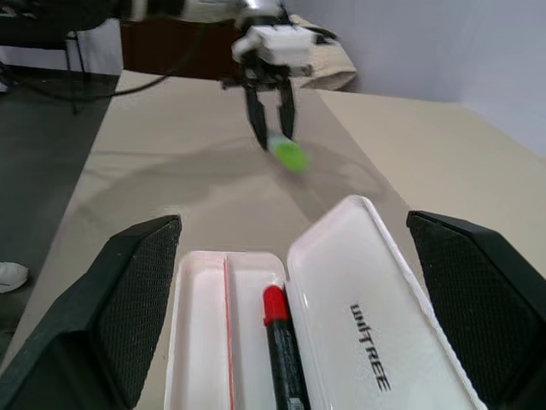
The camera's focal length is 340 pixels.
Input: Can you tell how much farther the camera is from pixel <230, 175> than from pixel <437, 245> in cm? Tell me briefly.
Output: Depth difference is 31.7 cm.
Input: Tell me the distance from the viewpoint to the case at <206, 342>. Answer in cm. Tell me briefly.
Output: Estimated at 24.3 cm.
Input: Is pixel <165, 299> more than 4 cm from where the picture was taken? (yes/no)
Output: Yes
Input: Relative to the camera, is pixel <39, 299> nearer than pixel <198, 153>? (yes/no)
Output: Yes
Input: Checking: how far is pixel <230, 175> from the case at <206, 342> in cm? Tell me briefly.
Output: It's about 21.0 cm.
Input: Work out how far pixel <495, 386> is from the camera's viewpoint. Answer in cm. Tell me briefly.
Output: It's 6.6 cm away.
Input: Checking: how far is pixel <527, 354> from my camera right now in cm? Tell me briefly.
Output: 6.0 cm.
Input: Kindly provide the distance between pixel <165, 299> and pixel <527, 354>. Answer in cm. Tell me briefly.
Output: Roughly 7.9 cm in a straight line.
